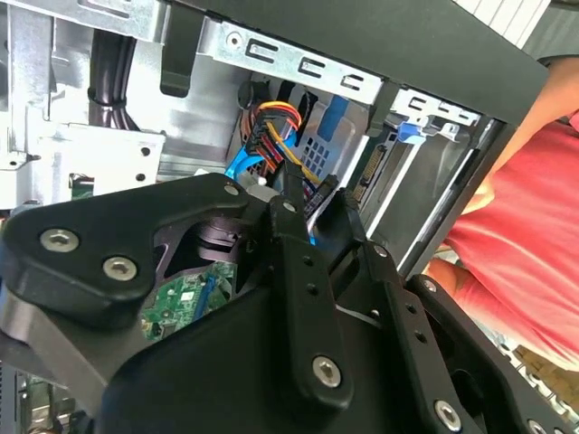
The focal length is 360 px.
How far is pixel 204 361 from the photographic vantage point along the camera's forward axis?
0.06 meters

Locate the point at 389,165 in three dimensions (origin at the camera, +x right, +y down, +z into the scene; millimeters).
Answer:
(62, -30, 218)

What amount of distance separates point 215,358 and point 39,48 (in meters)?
0.09

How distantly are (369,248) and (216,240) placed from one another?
0.172ft

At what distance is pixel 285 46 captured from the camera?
0.400ft

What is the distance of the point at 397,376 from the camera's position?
75mm

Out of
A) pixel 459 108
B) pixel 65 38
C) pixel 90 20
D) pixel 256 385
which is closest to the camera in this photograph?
pixel 256 385

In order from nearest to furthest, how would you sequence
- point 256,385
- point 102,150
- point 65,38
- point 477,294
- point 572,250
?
point 256,385
point 102,150
point 65,38
point 572,250
point 477,294

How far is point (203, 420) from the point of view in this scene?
0.176ft

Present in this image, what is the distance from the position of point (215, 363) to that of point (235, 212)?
5.1 cm

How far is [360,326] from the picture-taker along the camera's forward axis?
88 mm

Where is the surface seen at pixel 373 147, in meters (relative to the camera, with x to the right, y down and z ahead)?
(0.050, -0.039, 0.208)

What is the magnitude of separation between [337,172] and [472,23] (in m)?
0.10

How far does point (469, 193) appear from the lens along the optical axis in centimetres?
24.8

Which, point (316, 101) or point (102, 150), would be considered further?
point (316, 101)

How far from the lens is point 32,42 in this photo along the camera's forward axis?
9.4 cm

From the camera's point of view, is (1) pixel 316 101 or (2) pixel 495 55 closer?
(2) pixel 495 55

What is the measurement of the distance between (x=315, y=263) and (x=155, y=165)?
73 mm

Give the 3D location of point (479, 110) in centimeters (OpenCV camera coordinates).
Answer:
(10.8, -5.9, 20.0)

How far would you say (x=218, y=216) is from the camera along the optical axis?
0.10 m

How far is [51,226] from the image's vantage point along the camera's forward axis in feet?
0.22

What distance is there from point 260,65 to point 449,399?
10.9cm

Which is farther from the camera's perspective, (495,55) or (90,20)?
(495,55)
